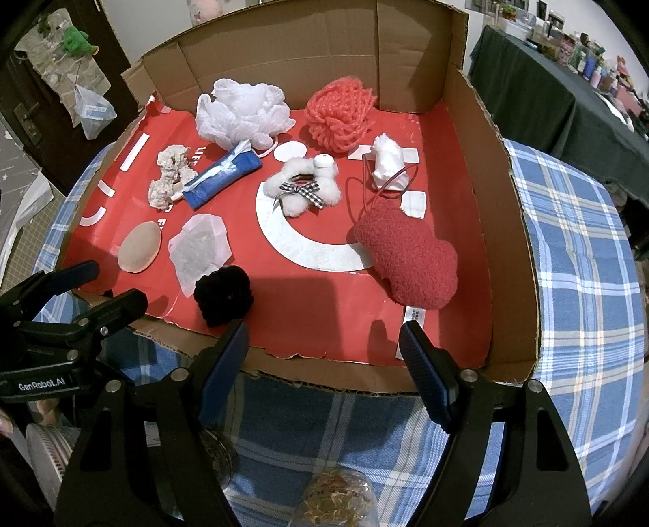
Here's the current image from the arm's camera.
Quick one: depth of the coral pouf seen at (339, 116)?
7.1 inches or so.

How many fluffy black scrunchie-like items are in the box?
Just one

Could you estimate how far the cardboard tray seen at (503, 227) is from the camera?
Depth: 4.1 inches.

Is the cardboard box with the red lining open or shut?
Open

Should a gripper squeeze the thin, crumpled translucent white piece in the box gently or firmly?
Gently

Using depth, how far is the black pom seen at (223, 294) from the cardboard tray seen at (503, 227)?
It comes to 6.2 inches.

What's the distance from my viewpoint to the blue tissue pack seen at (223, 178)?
It's 7.9 inches away.

